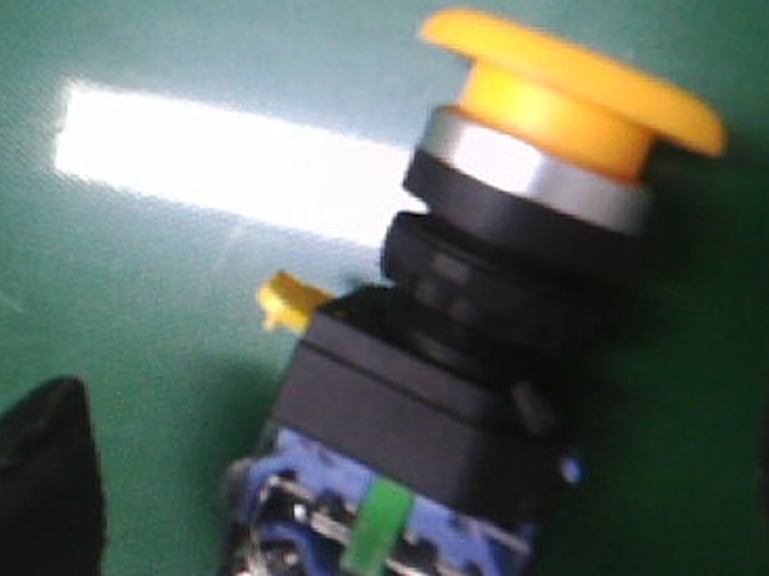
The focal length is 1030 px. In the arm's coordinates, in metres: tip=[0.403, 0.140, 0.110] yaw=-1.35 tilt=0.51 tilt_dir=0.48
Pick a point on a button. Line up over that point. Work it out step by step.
Button: pixel (377, 526)
Spot straight below the gripper: (446, 449)
Offset right in the image ≈ -0.009 m
Offset up in the image ≈ -0.008 m
Image right, in the arm's axes = (cos(yaw), sin(yaw)) = (cos(-1.35), sin(-1.35)) = (0.219, -0.976)
Image up, in the arm's axes = (-sin(yaw), cos(yaw)) = (0.976, 0.219)
Move = offset right × image right + offset up × image up = -0.009 × (0.219, -0.976) + (-0.008) × (0.976, 0.219) = (-0.010, 0.007) m
Goal = tip + move = (0.403, 0.140) + (-0.010, 0.007) = (0.393, 0.147) m
Distance to move = √((-0.010)² + 0.007²) = 0.012 m
Lined up before moving (within 0.02 m)? 0.012 < 0.02, so yes
